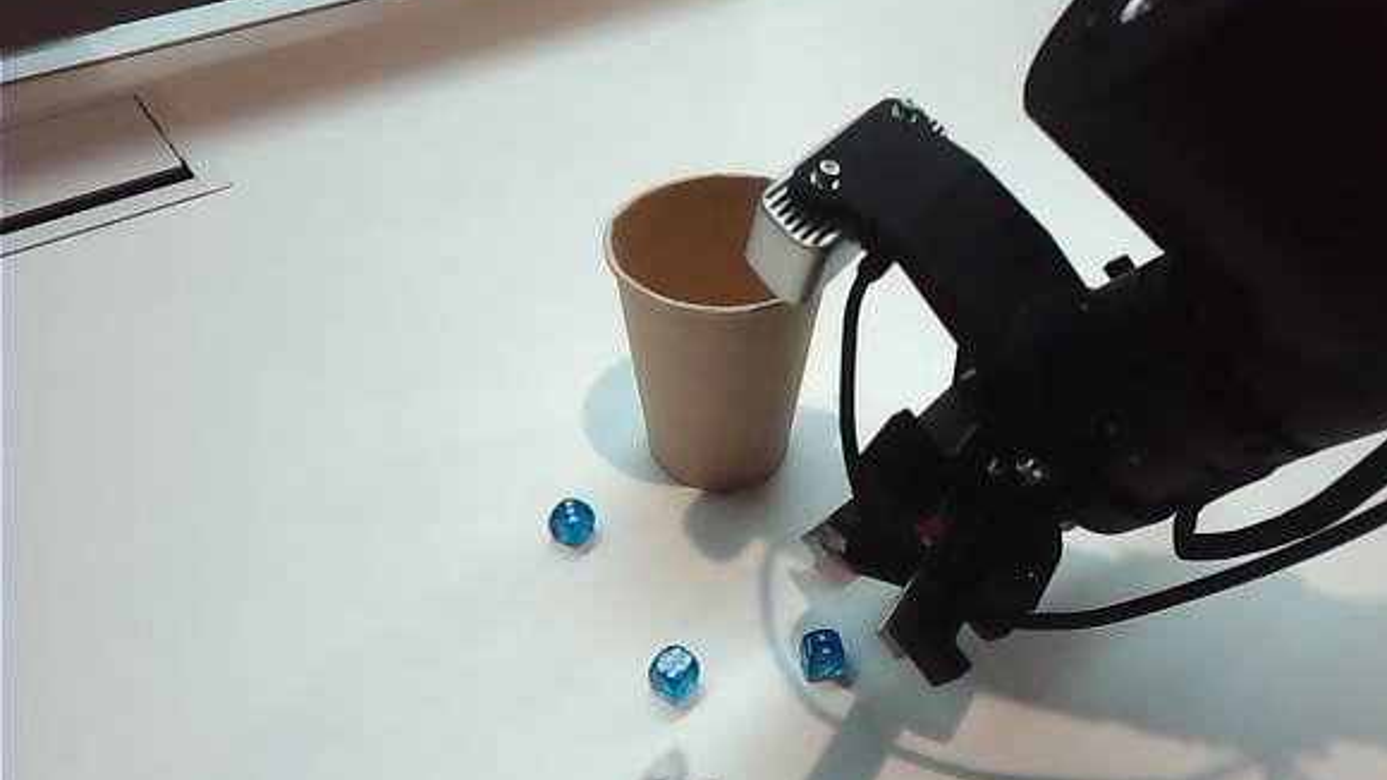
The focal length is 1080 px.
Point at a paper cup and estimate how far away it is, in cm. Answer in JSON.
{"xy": [721, 348], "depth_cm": 33.0}
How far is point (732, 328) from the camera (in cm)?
32.3
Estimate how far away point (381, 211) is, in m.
0.50
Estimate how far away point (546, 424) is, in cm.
40.7
